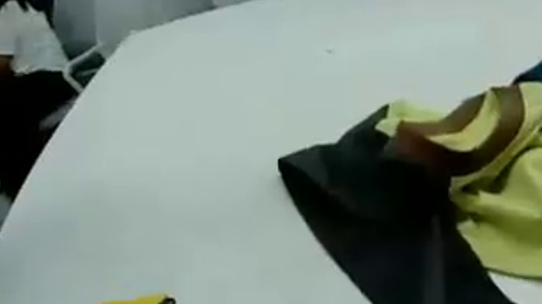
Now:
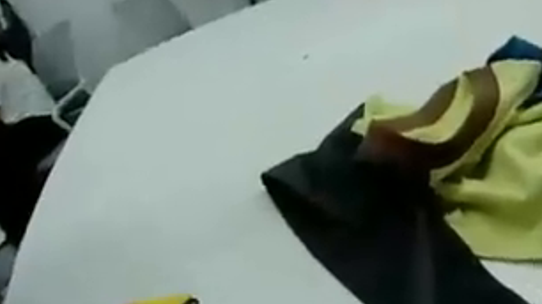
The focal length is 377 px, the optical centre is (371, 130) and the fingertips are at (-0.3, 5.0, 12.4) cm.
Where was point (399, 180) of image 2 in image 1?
[425, 183]
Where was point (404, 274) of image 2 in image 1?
[415, 277]
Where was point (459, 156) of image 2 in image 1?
[479, 168]
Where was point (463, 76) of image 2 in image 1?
[490, 92]
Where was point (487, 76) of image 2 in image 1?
[514, 95]
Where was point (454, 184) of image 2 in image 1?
[470, 195]
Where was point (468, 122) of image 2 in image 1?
[493, 136]
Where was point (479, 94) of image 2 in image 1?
[504, 111]
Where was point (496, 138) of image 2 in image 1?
[516, 156]
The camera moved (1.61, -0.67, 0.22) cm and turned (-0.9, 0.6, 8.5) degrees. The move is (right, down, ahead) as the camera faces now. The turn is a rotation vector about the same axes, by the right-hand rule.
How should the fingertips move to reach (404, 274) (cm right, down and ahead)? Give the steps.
In image 1: (415, 277)
Lens distortion: small
Corrected for the turn = (415, 277) rotated by (0.9, -0.6, -8.5) degrees = (431, 262)
Disparity in x = 431 − 404 = 27 px
Pixels from centre = 431 − 371 = 60 px
Depth = (focal length × move right − pixels from centre × move ahead) ÷ disparity = (377 × 1.61 − 60 × 0.22) ÷ 27 = (606.97 − 13.2) ÷ 27 = 593.77 ÷ 27 = 22.0 cm
Right of the camera ≈ 2.0 cm
Down from the camera ≈ 8.9 cm
From the fingertips = (right, down, depth) − fingertips = (2.0, 8.9, 22.0) − (-0.3, 5.0, 12.4) = (2.3, 3.9, 9.6) cm
Between the fingers? no
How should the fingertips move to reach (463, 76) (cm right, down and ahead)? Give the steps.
In image 1: (490, 92)
Lens distortion: too large to triangulate
Estimated depth ≈ 31.5 cm
Right of the camera ≈ 7.9 cm
Down from the camera ≈ -4.6 cm
From the fingertips = (right, down, depth) − fingertips = (7.9, -4.6, 31.5) − (-0.3, 5.0, 12.4) = (8.2, -9.6, 19.1) cm
Between the fingers? no
